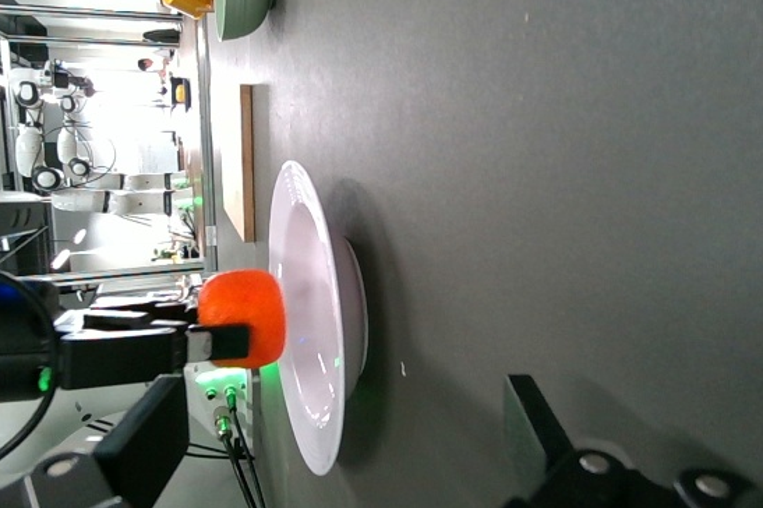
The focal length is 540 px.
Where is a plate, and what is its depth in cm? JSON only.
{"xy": [315, 270], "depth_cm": 43.0}
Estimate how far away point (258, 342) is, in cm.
40.7
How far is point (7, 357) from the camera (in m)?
0.326
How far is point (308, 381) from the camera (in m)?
0.428
